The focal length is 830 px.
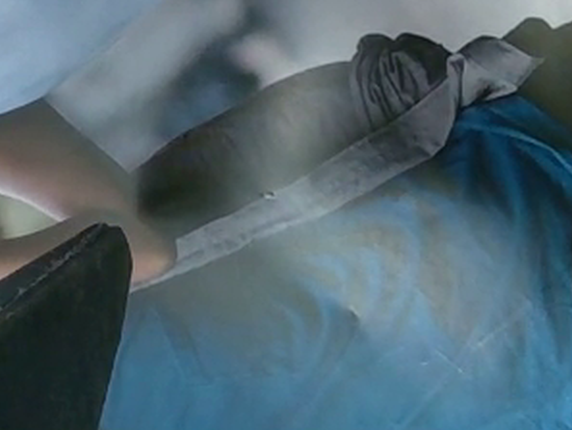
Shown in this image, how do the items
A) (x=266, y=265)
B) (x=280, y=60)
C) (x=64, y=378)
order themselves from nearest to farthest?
(x=64, y=378), (x=280, y=60), (x=266, y=265)

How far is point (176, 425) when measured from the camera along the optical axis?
0.617 ft

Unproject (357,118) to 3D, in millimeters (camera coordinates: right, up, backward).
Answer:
(13, 17, -146)

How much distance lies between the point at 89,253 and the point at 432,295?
6.6 centimetres

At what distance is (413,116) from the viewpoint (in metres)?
0.144

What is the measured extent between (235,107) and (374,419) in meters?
0.073

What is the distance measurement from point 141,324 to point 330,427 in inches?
1.77

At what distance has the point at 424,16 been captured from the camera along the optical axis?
135 mm

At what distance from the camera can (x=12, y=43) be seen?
152 mm

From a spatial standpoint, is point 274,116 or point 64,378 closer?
point 64,378

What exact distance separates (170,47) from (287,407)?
0.080 m

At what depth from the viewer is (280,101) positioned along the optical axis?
0.483 feet

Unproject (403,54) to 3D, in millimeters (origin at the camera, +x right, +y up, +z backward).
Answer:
(20, 27, -139)

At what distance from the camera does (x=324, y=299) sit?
0.543ft

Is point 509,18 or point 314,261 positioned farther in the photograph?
point 314,261

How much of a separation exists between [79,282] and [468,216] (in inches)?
2.71

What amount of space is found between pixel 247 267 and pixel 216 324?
0.052 feet

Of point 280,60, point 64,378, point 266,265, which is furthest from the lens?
point 266,265

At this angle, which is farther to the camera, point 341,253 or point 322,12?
point 341,253

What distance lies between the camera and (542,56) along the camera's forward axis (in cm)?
13.5

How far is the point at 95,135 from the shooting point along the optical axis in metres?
0.158

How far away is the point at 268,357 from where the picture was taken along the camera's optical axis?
175mm

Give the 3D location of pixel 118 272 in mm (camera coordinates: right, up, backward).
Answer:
(-28, -10, -146)
